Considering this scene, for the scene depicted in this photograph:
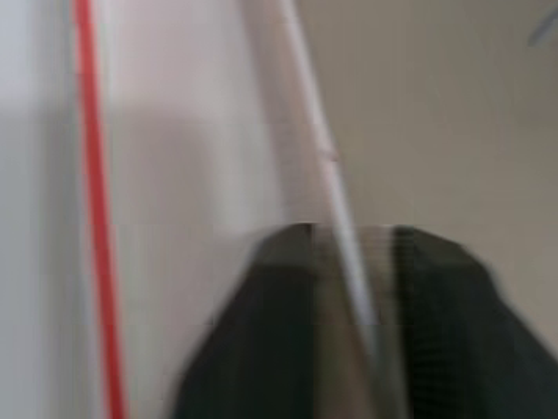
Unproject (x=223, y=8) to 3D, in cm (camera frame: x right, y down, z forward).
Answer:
(-1.1, -4.2, 12.8)

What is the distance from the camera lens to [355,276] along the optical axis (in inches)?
3.85

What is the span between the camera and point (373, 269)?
98mm

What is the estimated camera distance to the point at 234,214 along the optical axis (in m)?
0.112

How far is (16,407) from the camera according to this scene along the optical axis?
0.103 m

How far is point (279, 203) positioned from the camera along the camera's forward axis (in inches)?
4.33

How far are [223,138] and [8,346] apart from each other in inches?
2.03

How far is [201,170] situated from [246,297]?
1.82 inches

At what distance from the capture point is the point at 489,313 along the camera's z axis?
73mm

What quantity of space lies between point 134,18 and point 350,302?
0.076 meters

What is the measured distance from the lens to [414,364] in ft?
0.268

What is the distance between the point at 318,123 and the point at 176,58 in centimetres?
3.7

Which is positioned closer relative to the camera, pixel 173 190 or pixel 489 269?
pixel 489 269

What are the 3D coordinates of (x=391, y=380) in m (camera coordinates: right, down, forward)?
(0.016, 0.025, 0.088)

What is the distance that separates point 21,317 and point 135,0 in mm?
68

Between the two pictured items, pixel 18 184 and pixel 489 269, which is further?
pixel 18 184

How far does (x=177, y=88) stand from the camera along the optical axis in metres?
0.123

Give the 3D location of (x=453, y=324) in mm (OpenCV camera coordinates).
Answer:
(21, 14, 73)

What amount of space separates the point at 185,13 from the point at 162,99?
2.0 centimetres

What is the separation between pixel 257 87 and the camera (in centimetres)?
12.1
